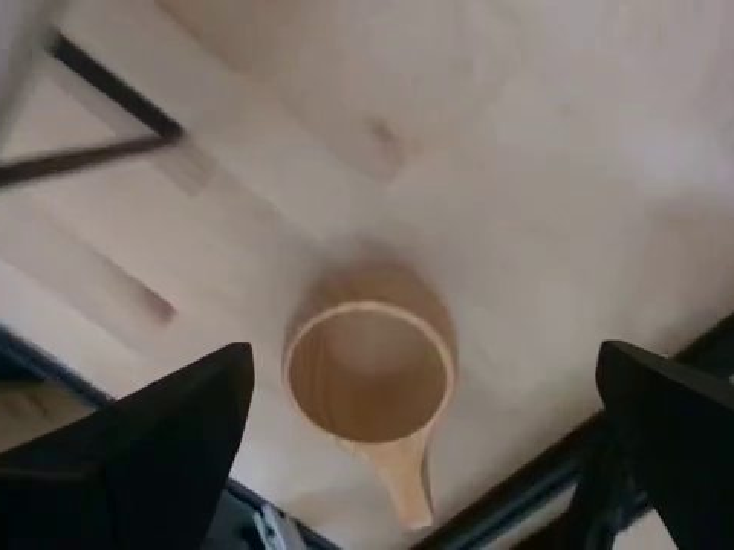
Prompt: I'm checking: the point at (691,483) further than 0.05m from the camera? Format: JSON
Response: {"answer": true}

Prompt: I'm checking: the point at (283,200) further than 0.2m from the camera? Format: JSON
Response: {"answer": true}

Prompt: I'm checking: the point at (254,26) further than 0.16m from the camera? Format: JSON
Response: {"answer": true}

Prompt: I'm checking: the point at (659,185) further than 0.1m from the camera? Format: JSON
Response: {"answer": true}

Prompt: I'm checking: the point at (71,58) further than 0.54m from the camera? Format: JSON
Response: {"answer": false}

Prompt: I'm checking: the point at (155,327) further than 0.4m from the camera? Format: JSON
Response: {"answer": false}

